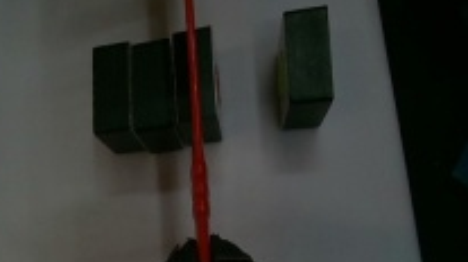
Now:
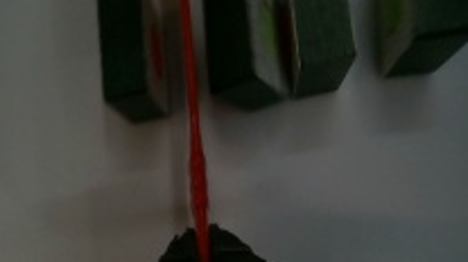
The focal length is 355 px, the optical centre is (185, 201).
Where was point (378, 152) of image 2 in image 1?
[300, 186]
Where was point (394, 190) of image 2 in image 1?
[312, 217]
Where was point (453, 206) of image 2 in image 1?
[356, 231]
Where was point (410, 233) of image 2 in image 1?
[324, 252]
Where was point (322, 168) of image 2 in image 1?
[256, 198]
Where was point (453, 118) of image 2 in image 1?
[355, 162]
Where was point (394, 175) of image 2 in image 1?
[312, 205]
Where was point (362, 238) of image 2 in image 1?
[287, 255]
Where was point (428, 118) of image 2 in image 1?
[337, 161]
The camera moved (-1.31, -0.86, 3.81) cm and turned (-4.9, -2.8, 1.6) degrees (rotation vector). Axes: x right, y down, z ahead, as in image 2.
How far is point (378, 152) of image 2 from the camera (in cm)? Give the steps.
Same point in image 1: (300, 186)
Lens distortion: small, but non-square pixels can throw off triangulation
Depth by eye ≈ 16.3 cm
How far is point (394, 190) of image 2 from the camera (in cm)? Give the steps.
Same point in image 1: (312, 217)
Lens distortion: small
With the camera's turn undone = (312, 217) rotated by (4.9, 2.8, -1.6) degrees = (332, 183)
Parallax in x = 332 - 394 = -62 px
Pixels from centre = 332 - 185 = 147 px
Depth = (focal length · move right - pixels from centre · move ahead) / parallax = (355 · (-1.31) - 147 · 3.81) / (-62) = (-465.05 - 560.07) / (-62) = -1025.12 / (-62) = 16.5 cm
